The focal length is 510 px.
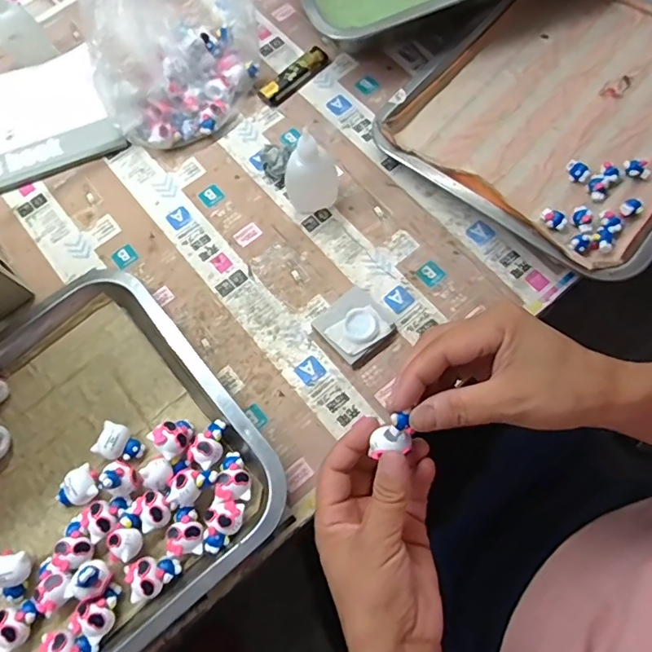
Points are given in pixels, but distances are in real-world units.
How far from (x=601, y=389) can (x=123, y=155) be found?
0.450 m

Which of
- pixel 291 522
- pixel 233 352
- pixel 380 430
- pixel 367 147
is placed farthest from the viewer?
pixel 367 147

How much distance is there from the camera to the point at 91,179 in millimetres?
479

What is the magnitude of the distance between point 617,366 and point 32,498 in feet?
1.347

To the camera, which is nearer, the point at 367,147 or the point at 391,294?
the point at 391,294

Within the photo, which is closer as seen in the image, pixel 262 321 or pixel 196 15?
pixel 262 321

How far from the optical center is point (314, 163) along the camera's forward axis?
405mm

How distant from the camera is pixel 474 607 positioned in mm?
425

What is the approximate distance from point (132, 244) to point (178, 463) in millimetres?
203

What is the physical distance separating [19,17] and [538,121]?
0.498 m

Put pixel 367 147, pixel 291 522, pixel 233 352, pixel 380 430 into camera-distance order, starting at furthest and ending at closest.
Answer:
pixel 367 147, pixel 233 352, pixel 291 522, pixel 380 430

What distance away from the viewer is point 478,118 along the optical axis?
475 mm

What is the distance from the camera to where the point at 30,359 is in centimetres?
41.8

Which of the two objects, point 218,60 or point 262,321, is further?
point 218,60

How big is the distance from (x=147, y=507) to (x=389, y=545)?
173 millimetres

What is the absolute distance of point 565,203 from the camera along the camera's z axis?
43.9 centimetres

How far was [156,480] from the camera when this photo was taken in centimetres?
36.1

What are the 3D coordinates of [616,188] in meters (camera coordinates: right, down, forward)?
(0.248, -0.117, 0.434)

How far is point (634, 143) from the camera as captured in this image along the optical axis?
17.54 inches

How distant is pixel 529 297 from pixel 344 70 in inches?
11.53

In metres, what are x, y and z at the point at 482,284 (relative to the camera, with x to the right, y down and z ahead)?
(0.131, -0.035, 0.425)

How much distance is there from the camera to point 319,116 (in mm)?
496

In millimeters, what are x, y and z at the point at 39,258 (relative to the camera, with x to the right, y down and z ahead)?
(-256, -60, 456)
